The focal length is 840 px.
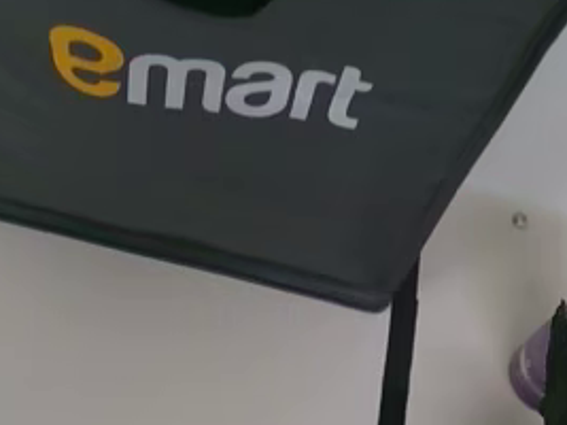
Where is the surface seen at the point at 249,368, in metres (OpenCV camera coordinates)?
(-0.022, 0.102, 0.542)

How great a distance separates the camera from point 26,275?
0.548m

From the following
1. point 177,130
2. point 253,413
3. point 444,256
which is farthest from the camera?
point 444,256

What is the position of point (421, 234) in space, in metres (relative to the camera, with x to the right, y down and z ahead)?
(0.084, 0.014, 0.508)

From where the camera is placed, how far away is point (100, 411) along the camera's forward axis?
0.508 metres

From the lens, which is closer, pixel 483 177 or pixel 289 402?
pixel 289 402

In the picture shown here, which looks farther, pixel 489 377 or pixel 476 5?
pixel 489 377

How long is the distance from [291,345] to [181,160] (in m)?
0.161

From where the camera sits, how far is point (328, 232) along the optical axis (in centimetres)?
51.5

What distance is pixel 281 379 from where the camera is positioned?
542 millimetres

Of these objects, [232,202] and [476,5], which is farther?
[232,202]

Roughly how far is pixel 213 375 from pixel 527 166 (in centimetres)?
28.9

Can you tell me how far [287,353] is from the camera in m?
0.553

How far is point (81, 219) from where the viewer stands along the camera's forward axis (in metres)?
0.553

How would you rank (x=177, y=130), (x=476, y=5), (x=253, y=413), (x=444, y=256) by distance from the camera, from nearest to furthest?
(x=476, y=5) < (x=177, y=130) < (x=253, y=413) < (x=444, y=256)

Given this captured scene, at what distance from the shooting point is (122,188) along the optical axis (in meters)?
0.503

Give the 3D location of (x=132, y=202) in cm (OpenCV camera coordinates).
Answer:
(-9.2, -0.5, 51.8)

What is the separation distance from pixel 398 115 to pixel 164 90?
115 mm

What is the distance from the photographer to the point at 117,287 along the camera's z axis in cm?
55.5

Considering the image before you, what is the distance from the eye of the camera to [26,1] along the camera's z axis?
37.5 centimetres

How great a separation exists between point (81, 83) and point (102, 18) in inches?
2.04

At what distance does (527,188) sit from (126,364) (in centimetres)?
33.9

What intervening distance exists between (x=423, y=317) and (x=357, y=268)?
0.247ft
